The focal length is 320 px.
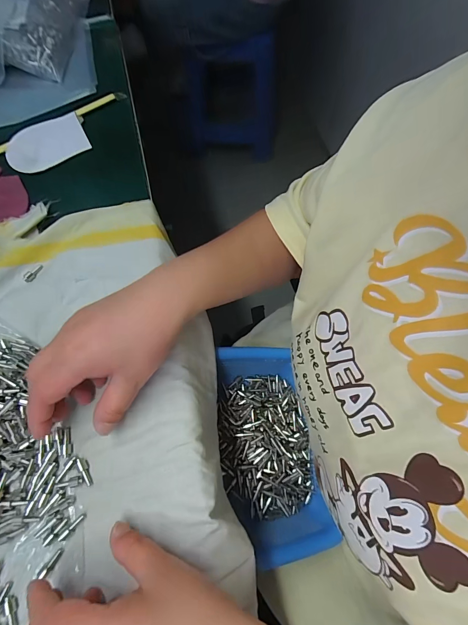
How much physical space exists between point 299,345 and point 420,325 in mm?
101

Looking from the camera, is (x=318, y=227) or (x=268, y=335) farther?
(x=268, y=335)

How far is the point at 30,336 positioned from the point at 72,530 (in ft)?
0.553

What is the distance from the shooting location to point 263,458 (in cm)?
38.2

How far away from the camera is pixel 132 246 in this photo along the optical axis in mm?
334

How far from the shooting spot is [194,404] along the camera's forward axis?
27.3 cm

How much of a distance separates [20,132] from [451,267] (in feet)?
1.599

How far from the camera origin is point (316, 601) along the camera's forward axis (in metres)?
0.386

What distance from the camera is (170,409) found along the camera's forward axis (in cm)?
26.6

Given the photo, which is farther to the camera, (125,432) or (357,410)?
(125,432)

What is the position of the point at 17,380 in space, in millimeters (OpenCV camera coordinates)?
(-188, 59, 267)

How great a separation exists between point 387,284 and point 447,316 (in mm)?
39

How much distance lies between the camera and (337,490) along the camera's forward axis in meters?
0.246

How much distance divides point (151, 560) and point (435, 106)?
32.3 cm

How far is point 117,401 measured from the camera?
231 millimetres

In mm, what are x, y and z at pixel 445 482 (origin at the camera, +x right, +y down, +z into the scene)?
(114, 93, 181)

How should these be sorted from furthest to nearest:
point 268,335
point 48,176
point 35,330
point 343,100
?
point 343,100, point 268,335, point 48,176, point 35,330

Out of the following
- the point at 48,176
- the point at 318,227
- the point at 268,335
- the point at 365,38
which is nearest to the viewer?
the point at 318,227

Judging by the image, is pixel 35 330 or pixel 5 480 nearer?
pixel 5 480

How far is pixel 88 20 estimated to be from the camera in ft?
1.620

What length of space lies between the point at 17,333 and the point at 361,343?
0.975 feet

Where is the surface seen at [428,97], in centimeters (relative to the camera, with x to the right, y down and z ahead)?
(11.6, -12.9, 20.5)

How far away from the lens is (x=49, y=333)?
11.66 inches
